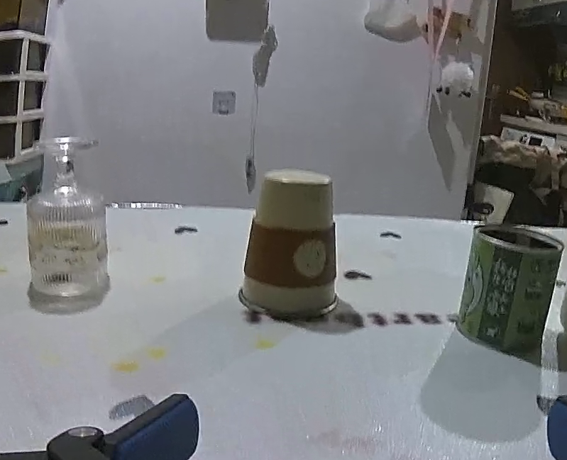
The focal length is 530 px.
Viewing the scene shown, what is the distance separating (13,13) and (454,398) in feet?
3.77

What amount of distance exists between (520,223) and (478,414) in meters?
1.28

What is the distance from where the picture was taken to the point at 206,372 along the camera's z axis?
317mm

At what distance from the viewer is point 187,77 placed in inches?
48.76

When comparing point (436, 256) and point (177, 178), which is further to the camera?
point (177, 178)

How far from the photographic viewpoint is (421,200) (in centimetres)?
134.9

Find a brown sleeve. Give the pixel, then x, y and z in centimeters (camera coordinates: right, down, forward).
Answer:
(291,244), at (0.6, 1.1, 39.6)

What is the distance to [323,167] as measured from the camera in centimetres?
131.6

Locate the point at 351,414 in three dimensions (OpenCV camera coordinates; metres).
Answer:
(0.036, 0.102, 0.280)

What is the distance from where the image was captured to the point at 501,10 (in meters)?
3.18

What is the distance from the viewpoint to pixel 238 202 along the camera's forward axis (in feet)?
4.34

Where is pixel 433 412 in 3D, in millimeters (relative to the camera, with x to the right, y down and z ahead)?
(85, 105, 284)

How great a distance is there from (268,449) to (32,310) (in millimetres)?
237

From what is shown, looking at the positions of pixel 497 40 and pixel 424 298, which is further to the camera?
pixel 497 40

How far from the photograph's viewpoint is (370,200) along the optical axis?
134.1 cm

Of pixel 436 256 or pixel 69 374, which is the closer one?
pixel 69 374

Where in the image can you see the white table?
(345, 431)

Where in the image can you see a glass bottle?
[65, 231]

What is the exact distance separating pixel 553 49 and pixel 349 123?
277.5 centimetres

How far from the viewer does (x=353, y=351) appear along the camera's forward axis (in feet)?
1.16
